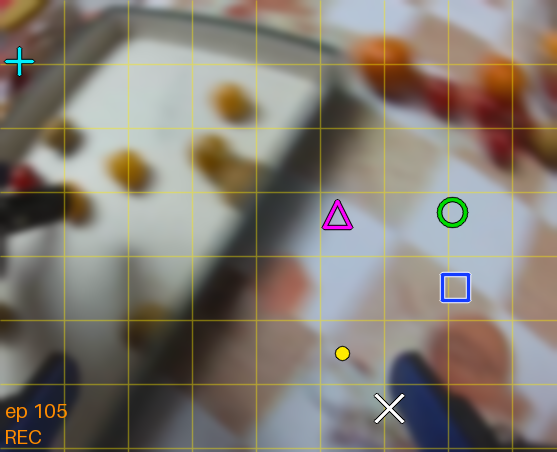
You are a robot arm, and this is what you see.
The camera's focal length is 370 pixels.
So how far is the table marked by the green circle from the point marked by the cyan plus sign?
The distance from the table marked by the green circle to the point marked by the cyan plus sign is 626 mm.
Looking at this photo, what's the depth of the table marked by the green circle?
The camera is separated from the table marked by the green circle by 186 mm.
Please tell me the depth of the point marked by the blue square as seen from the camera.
The photo places the point marked by the blue square at a depth of 170 mm.
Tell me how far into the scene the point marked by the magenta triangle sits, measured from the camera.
The distance between the lens and the point marked by the magenta triangle is 192 mm.
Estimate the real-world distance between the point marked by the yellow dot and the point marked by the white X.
The 3D distance between the point marked by the yellow dot and the point marked by the white X comes to 35 mm.
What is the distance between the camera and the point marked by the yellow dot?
The photo places the point marked by the yellow dot at a depth of 165 mm.
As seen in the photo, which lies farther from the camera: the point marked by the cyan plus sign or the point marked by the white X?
In terms of distance to the camera, between the point marked by the cyan plus sign and the point marked by the white X the larger belongs to the point marked by the cyan plus sign.
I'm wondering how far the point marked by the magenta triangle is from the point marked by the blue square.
A string stretched from the point marked by the blue square to the point marked by the magenta triangle would measure 72 mm.
